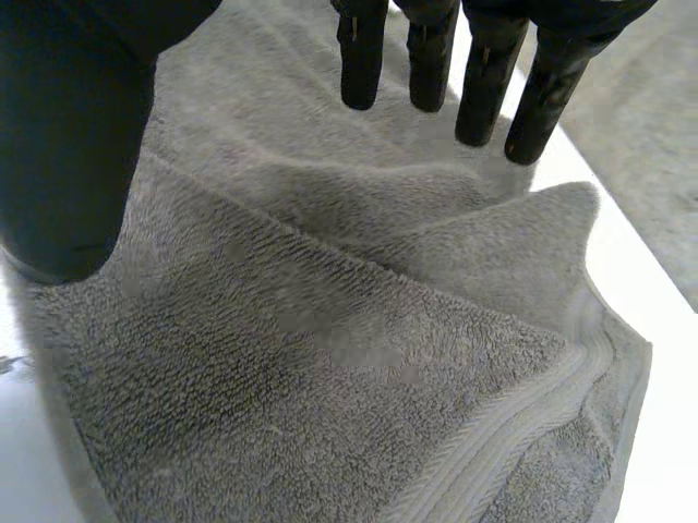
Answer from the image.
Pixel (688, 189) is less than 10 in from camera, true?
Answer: no
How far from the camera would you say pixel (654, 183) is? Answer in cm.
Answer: 57.7 cm
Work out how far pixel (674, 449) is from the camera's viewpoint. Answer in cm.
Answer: 33.8 cm
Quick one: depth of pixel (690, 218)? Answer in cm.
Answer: 55.5 cm
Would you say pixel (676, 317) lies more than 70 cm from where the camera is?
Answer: no
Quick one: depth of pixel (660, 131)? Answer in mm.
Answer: 566 mm
